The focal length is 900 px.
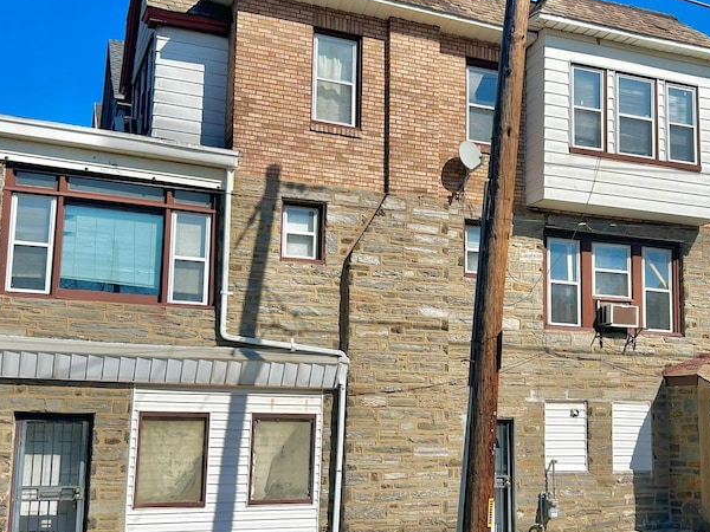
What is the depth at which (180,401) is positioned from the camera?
13.2m

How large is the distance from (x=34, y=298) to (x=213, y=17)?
5598 mm

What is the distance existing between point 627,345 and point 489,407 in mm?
7107

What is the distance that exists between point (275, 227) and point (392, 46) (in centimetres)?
377

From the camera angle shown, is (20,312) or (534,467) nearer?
(20,312)

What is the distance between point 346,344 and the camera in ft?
46.3

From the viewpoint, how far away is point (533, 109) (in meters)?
16.2

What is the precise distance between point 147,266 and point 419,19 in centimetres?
622

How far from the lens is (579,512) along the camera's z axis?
15475mm

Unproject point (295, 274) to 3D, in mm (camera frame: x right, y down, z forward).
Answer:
(-925, 144, 14225)

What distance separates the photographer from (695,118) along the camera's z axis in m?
16.8

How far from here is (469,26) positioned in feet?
51.7

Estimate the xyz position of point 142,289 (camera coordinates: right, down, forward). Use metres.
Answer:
(-3.12, 0.35, 13.57)

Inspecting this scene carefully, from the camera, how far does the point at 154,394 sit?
43.0 feet

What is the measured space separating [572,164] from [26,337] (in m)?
9.36

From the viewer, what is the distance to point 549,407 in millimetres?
15729

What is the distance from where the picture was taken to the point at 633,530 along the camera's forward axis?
15763 mm

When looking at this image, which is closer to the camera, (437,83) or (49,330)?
(49,330)

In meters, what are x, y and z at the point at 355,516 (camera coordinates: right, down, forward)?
(0.01, 3.79, 13.49)

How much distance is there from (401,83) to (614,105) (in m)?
4.14
